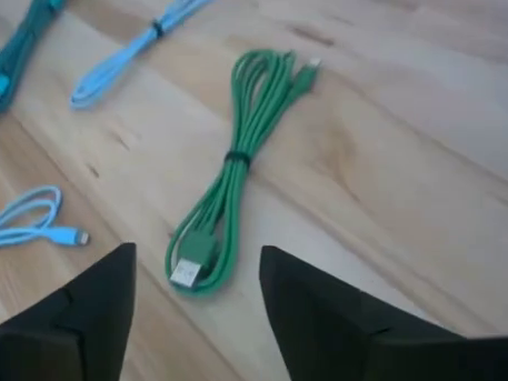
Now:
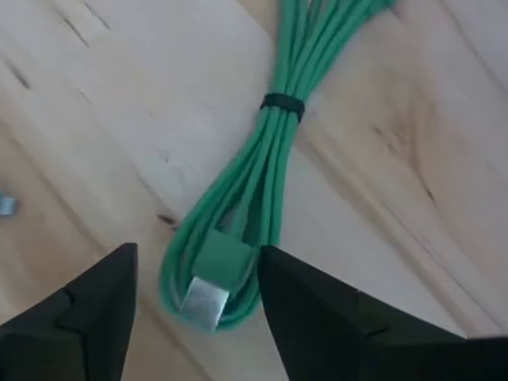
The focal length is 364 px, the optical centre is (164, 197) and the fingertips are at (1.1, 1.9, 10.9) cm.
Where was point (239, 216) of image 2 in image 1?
[211, 223]
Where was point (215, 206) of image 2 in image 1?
[195, 218]
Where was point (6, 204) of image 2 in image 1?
[83, 237]
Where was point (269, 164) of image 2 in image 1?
[228, 191]
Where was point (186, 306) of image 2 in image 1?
[174, 278]
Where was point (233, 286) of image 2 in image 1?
[205, 261]
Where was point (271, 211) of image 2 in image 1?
[230, 215]
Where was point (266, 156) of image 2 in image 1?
[225, 187]
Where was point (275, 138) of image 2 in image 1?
[230, 176]
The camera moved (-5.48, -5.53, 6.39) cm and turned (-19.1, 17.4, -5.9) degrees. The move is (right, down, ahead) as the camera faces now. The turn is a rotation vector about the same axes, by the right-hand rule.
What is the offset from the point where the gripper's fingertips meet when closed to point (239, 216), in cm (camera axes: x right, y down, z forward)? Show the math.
Same point in image 1: (211, 223)
Lens distortion: small
Corrected for the turn = (211, 223) rotated by (19.1, -17.4, 5.9) degrees = (102, 97)
Parallax in x = 102 - 239 = -137 px
Pixels from centre = 102 - 164 = -62 px
Depth = (focal length * move right - pixels from centre * move ahead) / parallax = (364 * (-5.48) - (-62) * 6.39) / (-137) = (-1994.72 - (-396.18)) / (-137) = -1598.54 / (-137) = 11.7 cm
Right of the camera = (x - centre x) * depth / focal length = (239 - 164) * 11.7 / 364 = 2.4 cm
Down from the camera = (y - centre y) * depth / focal length = (216 - 197) * 11.7 / 364 = 0.6 cm
From the fingertips = (right, down, depth) - fingertips = (2.4, 0.6, 11.7) - (1.1, 1.9, 10.9) = (1.3, -1.3, 0.8) cm
Would the fingertips close on that exact spot? maybe
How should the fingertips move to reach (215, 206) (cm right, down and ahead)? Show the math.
Same point in image 1: (195, 218)
Lens distortion: small
Corrected for the turn = (195, 218) rotated by (19.1, -17.4, 5.9) degrees = (85, 90)
Parallax in x = 85 - 215 = -130 px
Pixels from centre = 85 - 164 = -79 px
Depth = (focal length * move right - pixels from centre * move ahead) / parallax = (364 * (-5.48) - (-79) * 6.39) / (-130) = (-1994.72 - (-504.81)) / (-130) = -1489.91 / (-130) = 11.5 cm
Right of the camera = (x - centre x) * depth / focal length = (215 - 164) * 11.5 / 364 = 1.6 cm
Down from the camera = (y - centre y) * depth / focal length = (206 - 197) * 11.5 / 364 = 0.3 cm
From the fingertips = (right, down, depth) - fingertips = (1.6, 0.3, 11.5) - (1.1, 1.9, 10.9) = (0.5, -1.6, 0.6) cm
Would the fingertips close on that exact spot? maybe
